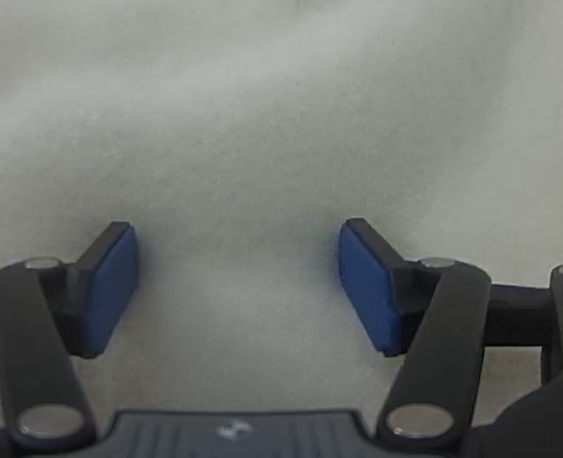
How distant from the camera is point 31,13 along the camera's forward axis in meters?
0.207

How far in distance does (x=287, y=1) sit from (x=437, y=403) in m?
0.177

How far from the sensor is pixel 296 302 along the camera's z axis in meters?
0.143

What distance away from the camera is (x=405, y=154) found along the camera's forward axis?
163 mm

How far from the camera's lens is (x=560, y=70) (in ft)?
0.579

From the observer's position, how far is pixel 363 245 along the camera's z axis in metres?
0.123

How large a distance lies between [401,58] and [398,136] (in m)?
0.032

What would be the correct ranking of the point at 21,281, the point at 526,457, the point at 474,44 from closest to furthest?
1. the point at 526,457
2. the point at 21,281
3. the point at 474,44

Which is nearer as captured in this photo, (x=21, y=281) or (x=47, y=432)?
(x=47, y=432)

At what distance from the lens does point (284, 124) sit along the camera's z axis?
0.174m

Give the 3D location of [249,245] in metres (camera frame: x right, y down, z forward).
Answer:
(-0.007, 0.004, 0.150)

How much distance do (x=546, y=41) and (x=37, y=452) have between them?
7.40 inches

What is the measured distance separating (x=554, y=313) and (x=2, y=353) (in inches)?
2.95

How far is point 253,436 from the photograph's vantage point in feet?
0.199

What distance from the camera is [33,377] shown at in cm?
6.8

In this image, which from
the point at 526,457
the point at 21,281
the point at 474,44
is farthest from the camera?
the point at 474,44

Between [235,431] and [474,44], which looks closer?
[235,431]

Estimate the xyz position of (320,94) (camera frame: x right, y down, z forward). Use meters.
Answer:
(0.012, -0.039, 0.180)

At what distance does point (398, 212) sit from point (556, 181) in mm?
43

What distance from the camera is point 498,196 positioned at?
0.154 metres

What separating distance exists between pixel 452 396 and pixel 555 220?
9.7 centimetres

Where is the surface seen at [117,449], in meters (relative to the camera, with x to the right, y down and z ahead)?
(-0.015, 0.022, 0.057)
